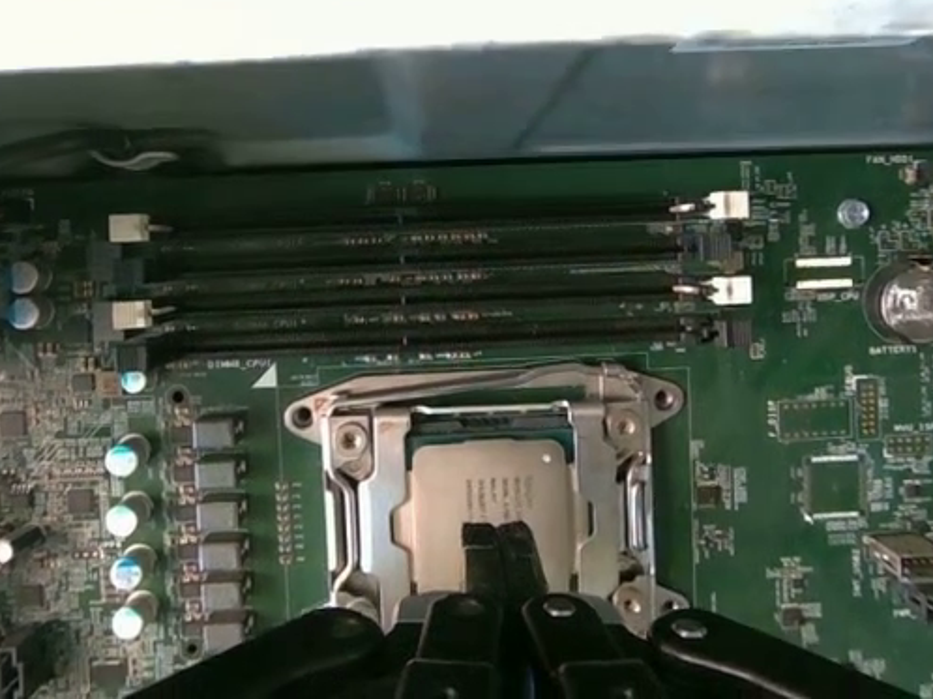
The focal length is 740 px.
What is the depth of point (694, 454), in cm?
19.4
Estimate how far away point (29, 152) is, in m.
0.15
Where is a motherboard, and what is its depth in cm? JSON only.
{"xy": [182, 413], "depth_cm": 19.0}
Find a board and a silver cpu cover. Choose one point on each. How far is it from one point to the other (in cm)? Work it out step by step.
Board: pixel (823, 431), depth ≈ 19.5 cm
Silver cpu cover: pixel (424, 456), depth ≈ 18.4 cm
Offset across the image ≈ 10.5 cm
Depth offset = 19.5 − 18.4 = 1.1 cm
Total distance = √(offset across the image² + depth offset²) = √(10.5² + 1.1²) = 10.6 cm
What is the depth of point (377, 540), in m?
0.18
